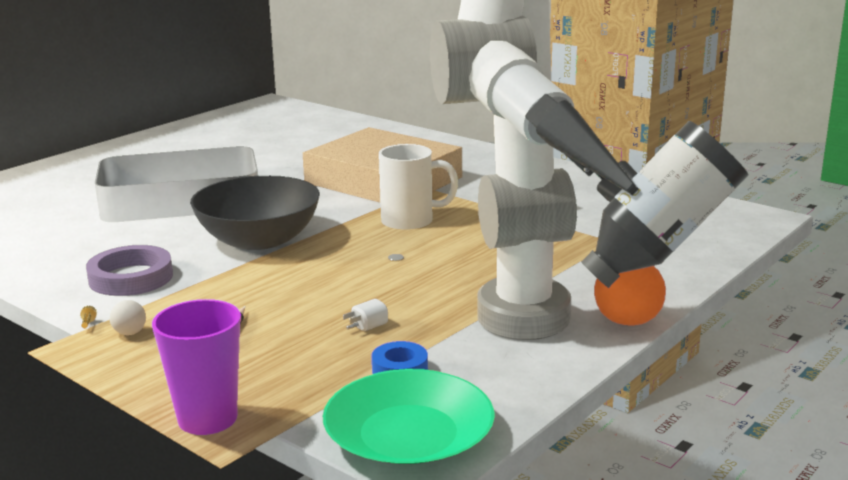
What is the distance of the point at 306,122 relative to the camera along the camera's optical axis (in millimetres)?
1947

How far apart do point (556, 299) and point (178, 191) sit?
2.019ft

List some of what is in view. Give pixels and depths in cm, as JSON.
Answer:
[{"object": "bottle", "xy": [664, 204], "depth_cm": 78.6}, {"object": "bin", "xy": [164, 170], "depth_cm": 163.3}]

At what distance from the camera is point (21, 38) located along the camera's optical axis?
5.542 feet

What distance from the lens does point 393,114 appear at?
16.013 feet

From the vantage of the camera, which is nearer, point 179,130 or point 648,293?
point 648,293

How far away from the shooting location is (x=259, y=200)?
148.9 cm

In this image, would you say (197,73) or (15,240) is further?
(197,73)

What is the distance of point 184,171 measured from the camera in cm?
164.0

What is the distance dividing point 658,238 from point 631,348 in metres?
0.371

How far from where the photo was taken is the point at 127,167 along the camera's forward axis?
161.8 centimetres

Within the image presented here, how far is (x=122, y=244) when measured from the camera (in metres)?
1.427

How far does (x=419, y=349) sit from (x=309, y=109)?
3.335 feet

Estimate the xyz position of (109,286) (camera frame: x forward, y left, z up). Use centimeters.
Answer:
(127.4, 38.2, -5.7)

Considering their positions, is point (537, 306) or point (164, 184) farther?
point (164, 184)

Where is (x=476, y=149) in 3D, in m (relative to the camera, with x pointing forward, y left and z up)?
(1.784, -0.089, 0.154)

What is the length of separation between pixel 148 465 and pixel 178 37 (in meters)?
0.859

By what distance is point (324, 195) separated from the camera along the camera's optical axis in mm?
1590
